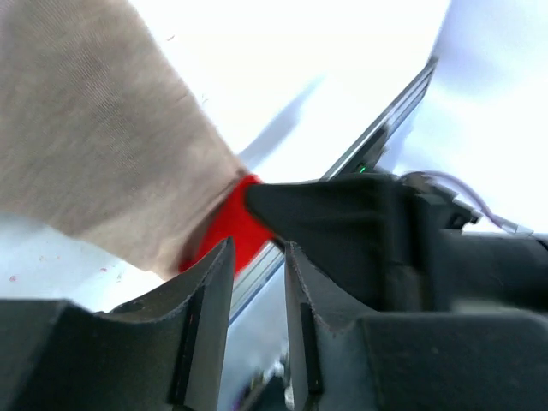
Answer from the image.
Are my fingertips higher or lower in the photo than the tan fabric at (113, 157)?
lower
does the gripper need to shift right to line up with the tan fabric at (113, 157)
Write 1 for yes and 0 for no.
0
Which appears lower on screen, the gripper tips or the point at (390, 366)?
the point at (390, 366)
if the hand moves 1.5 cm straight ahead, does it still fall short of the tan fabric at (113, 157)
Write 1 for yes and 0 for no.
1
